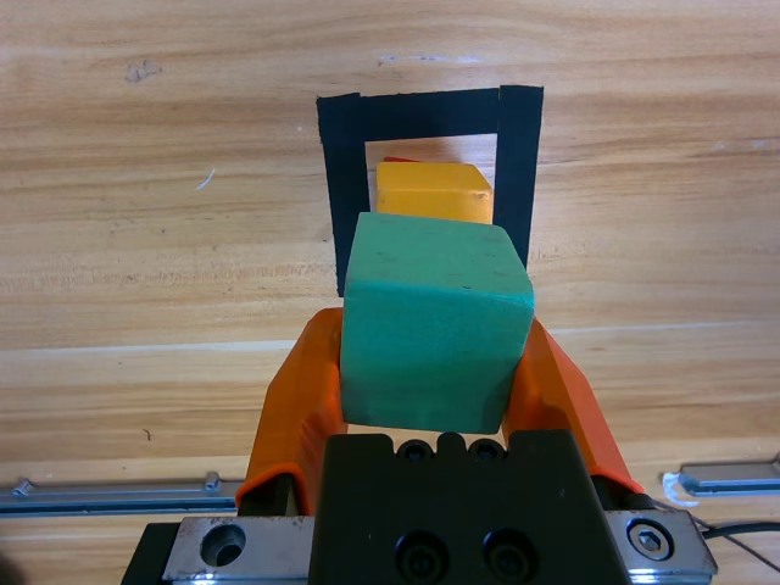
> Width of the teal-green cube located at x=440, y=293 greater than 2.1 centimetres?
Yes
> In this picture, how far from the camera is the yellow cube located at x=427, y=189? Reply in plain English.
Measured from the camera, the yellow cube located at x=427, y=189 is 15.8 centimetres away.
> Need depth of the teal-green cube located at x=440, y=293 from the camera. Reply in plain English.
In camera coordinates, the teal-green cube located at x=440, y=293 has a depth of 10.3 centimetres.
